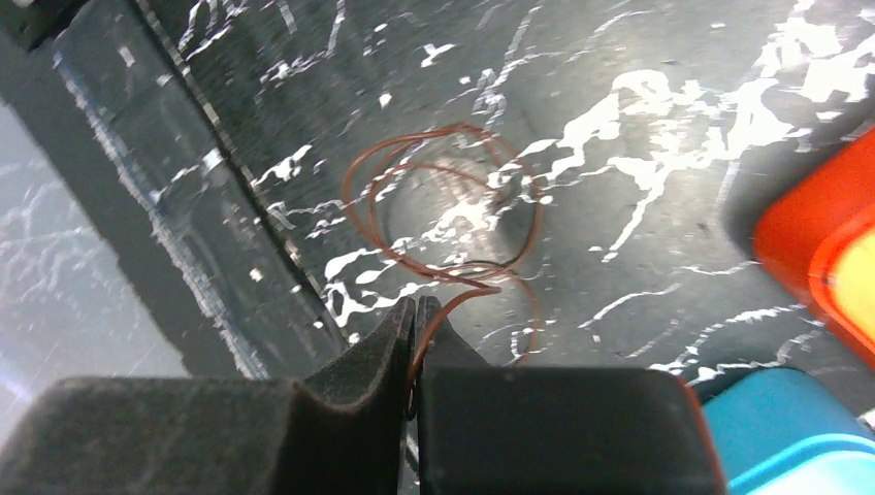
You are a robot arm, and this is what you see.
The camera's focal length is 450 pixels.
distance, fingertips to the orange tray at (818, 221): 154 mm
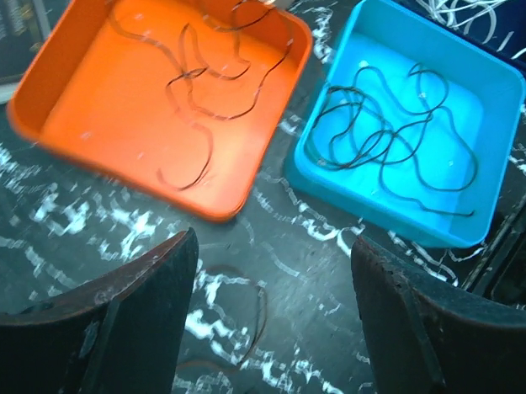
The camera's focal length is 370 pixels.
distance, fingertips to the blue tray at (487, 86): 349 mm
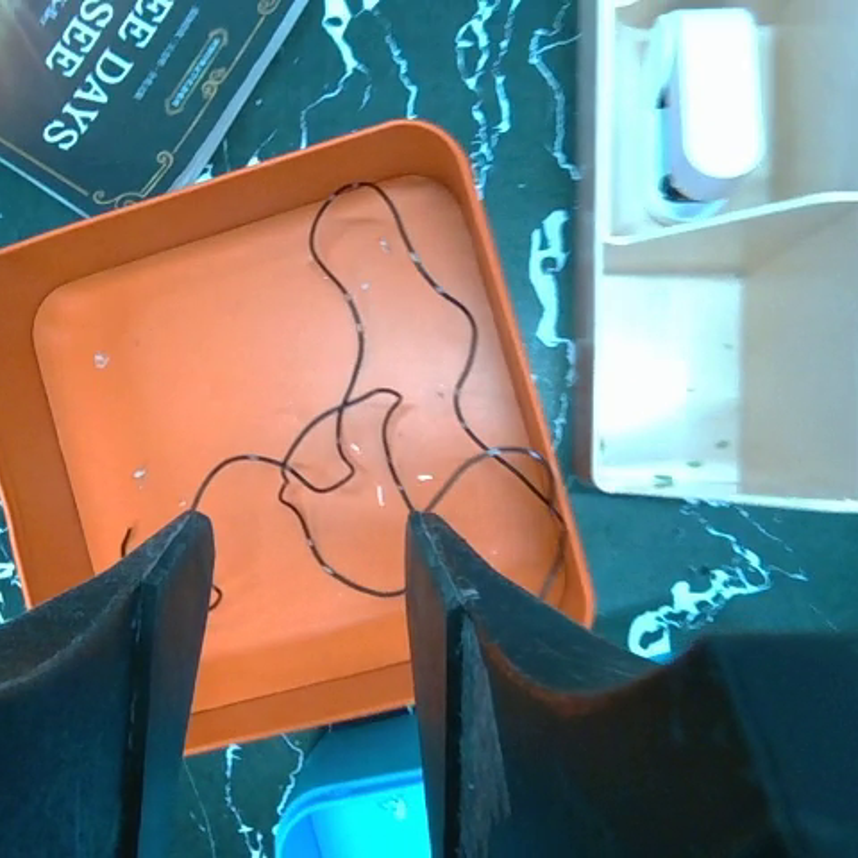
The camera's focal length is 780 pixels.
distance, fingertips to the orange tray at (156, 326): 190 mm
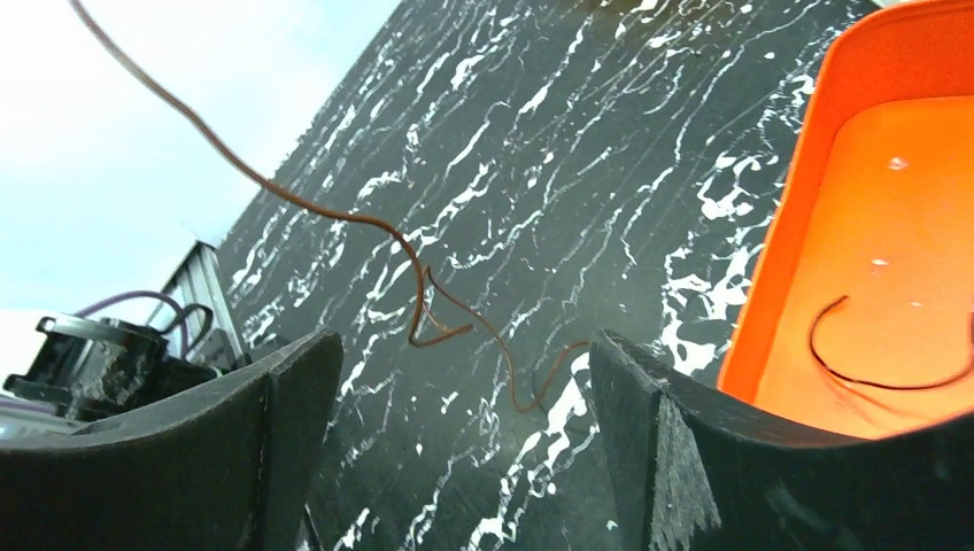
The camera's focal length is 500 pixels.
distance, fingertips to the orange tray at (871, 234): 189 mm
